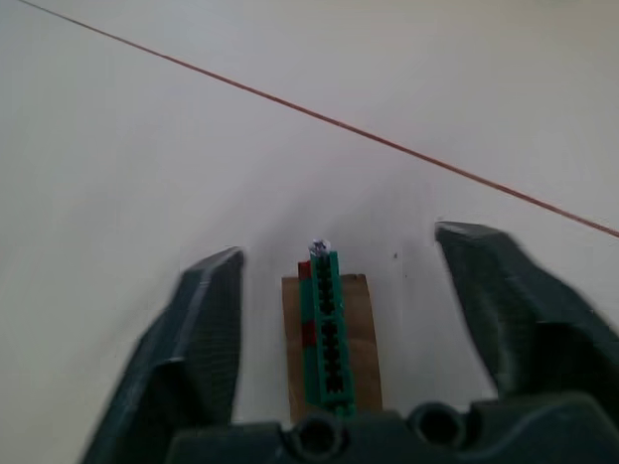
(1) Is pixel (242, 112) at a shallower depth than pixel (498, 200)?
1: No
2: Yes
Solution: 1
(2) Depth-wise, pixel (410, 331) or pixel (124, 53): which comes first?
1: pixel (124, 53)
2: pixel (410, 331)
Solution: 2
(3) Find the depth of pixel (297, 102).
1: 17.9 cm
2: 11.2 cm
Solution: 1
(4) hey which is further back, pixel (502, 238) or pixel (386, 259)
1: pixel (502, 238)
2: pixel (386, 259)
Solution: 2
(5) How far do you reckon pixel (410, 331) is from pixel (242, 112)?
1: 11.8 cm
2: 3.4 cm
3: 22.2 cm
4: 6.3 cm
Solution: 1
